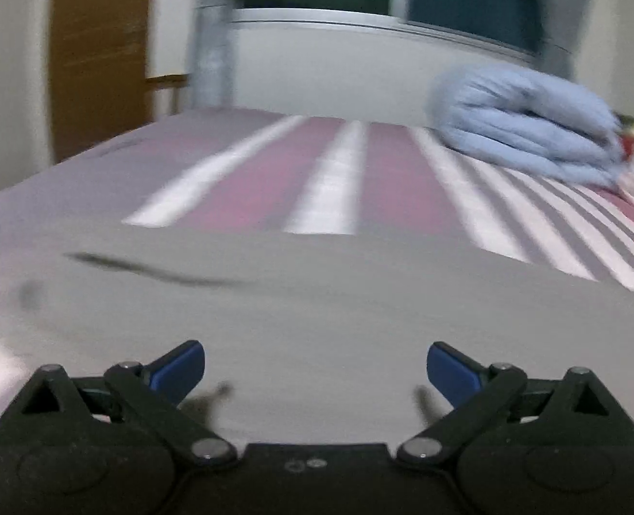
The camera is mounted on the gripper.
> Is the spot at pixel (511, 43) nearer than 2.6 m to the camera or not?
yep
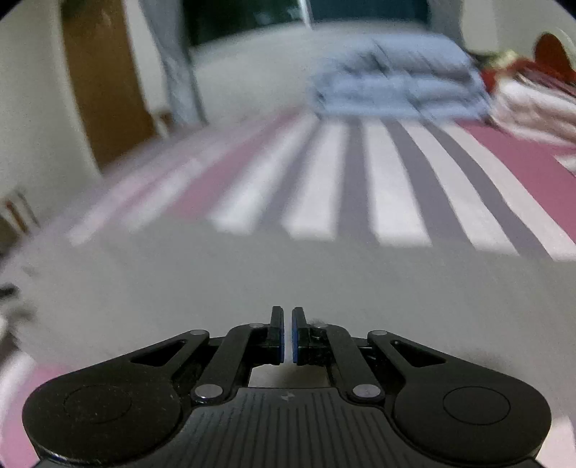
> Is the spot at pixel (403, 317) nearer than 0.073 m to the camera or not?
nope
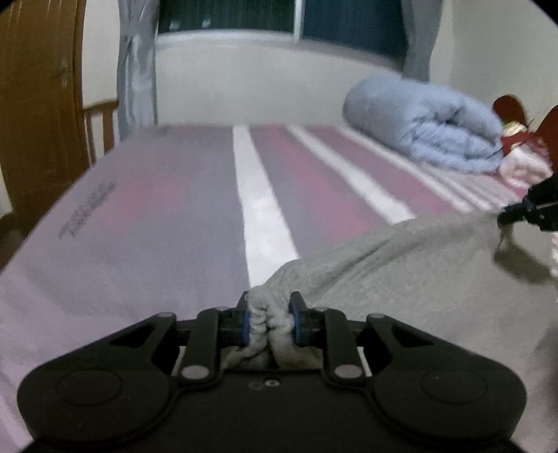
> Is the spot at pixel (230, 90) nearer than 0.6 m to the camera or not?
nope
